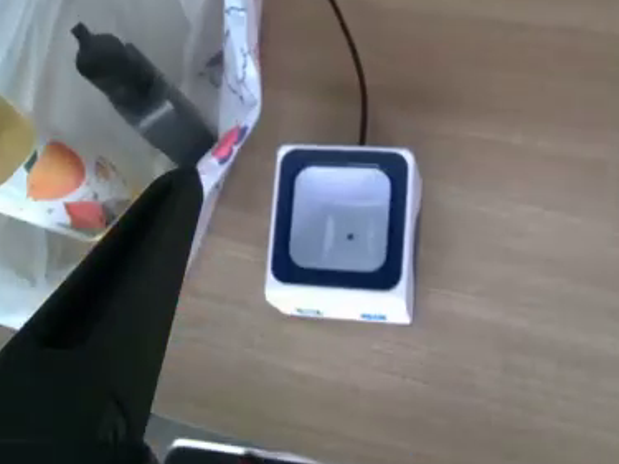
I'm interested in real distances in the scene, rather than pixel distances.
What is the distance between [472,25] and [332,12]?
0.400ft

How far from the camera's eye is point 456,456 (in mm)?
346

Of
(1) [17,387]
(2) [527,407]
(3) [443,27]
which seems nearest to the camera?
(1) [17,387]

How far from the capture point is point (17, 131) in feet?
1.157

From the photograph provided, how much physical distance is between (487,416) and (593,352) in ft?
0.271

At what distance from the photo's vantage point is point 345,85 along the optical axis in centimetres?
43.6

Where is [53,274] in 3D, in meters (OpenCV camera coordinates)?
(-0.192, 0.032, 0.433)

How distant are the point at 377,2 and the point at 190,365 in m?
0.332

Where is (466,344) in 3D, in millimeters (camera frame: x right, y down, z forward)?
(108, 76, 362)

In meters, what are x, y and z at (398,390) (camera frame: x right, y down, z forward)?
(0.061, 0.106, 0.363)

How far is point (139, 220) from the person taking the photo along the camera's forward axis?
0.102 meters

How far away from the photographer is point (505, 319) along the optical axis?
0.360 meters

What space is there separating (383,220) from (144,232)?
253 mm

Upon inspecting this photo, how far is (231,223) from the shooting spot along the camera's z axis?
1.384ft

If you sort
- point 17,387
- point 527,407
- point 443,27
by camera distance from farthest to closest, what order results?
point 443,27 > point 527,407 > point 17,387

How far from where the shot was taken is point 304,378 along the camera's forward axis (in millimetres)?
379

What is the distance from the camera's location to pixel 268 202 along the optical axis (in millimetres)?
420

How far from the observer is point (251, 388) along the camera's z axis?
0.385 m

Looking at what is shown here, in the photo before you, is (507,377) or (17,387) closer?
(17,387)

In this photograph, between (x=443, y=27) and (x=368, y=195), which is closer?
(x=368, y=195)

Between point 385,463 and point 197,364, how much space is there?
0.147 meters

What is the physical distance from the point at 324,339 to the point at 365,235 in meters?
0.089
